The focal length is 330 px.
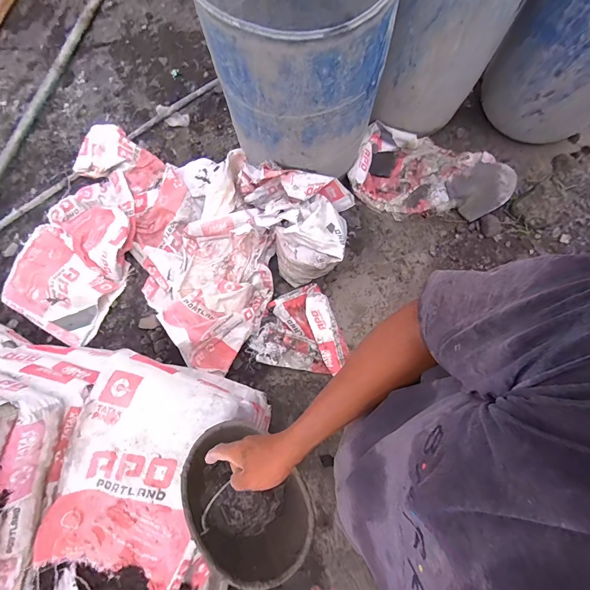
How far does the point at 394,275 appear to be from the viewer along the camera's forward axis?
133.7 centimetres

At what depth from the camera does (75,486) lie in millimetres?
734

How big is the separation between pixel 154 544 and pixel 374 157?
1449 millimetres

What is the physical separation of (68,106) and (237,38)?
122.1 centimetres

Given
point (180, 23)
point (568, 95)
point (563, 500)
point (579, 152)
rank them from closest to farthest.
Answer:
point (563, 500), point (568, 95), point (579, 152), point (180, 23)

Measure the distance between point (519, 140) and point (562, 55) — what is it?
344 millimetres

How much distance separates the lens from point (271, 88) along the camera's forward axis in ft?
2.775

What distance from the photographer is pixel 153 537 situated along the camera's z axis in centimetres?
70.6

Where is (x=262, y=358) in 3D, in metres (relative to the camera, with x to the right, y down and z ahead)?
(-0.130, 0.253, 1.300)

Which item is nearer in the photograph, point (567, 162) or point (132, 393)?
point (132, 393)

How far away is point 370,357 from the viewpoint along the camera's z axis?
38.9 centimetres

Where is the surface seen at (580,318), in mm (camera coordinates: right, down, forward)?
(134, 11, 154)

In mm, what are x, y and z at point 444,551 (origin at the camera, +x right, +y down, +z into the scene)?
(92, 158, 203)

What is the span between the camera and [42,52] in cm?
152.1

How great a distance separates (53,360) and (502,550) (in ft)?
3.657

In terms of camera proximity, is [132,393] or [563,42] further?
[563,42]

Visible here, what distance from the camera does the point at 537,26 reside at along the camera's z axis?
3.169 feet

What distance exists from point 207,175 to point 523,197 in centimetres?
122.9

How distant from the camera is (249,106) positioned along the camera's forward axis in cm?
92.8

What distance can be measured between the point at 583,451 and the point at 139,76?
1922mm

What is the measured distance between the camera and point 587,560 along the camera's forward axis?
13.2 centimetres

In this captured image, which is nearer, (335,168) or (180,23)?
(335,168)

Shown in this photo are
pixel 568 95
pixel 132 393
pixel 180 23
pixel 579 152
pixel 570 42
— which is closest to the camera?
pixel 132 393
